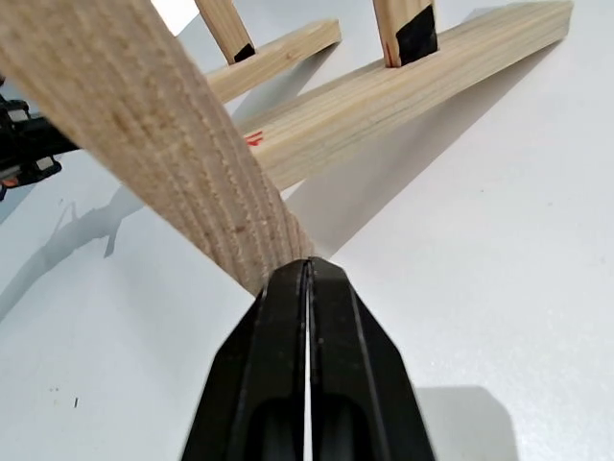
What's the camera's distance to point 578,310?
112mm
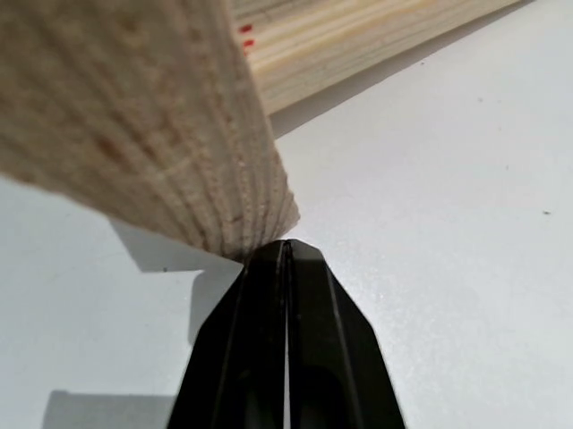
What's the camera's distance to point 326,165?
116mm
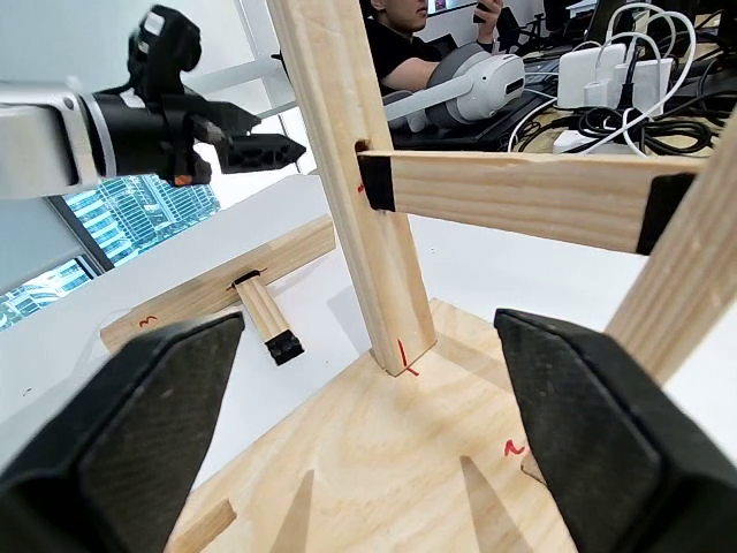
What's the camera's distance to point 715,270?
74mm
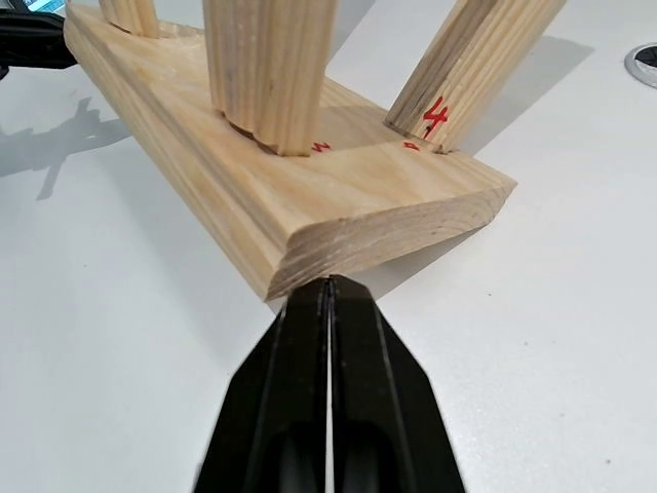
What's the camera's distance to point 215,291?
179mm
